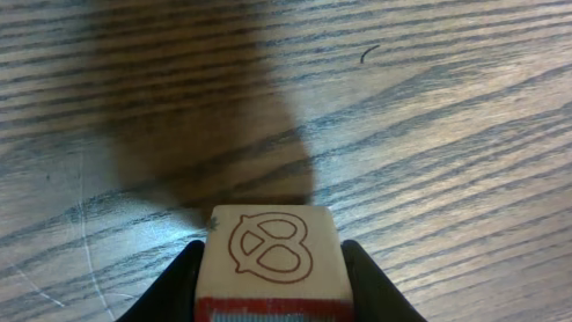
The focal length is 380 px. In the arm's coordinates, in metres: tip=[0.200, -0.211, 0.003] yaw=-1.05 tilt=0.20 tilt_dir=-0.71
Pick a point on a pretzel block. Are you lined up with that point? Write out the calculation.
Pretzel block: at (272, 282)
Where the gripper would land: (254, 225)
Gap right in the image: about -0.001 m
Gap up in the image: about 0.012 m, after correcting for the viewing angle (in raw pixels, the point is below the landing spot)
Image right, in the arm's axes = (cos(yaw), sin(yaw)) = (cos(-1.05), sin(-1.05)) = (0.498, -0.867)
Image up, in the arm's axes = (-sin(yaw), cos(yaw)) = (0.867, 0.498)
Move = gap right * image right + gap up * image up = -0.001 * (0.498, -0.867) + 0.012 * (0.867, 0.498) = (0.010, 0.007) m
New position = tip + move = (0.200, -0.211) + (0.010, 0.007) = (0.210, -0.204) m
Distance to move = sqrt(0.010^2 + 0.007^2) = 0.012 m
Lined up (within 0.02 m)? 0.012 < 0.02, so yes
